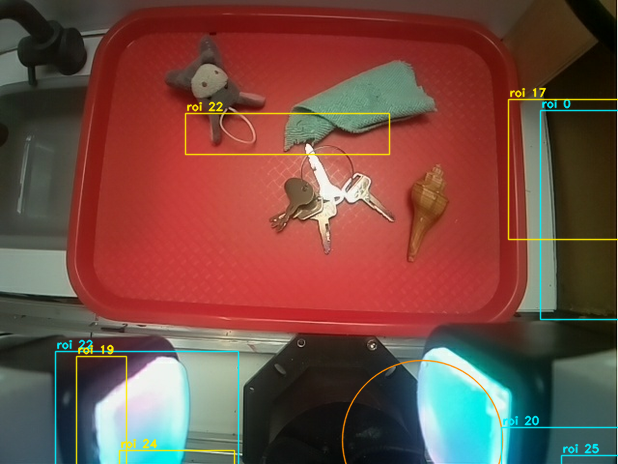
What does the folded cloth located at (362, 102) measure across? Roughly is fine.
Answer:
Approximately 5 cm.
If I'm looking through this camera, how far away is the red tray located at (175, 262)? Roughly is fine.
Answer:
30 cm, roughly.
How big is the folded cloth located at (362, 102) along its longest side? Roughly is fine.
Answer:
I make the folded cloth located at (362, 102) about 13 cm.
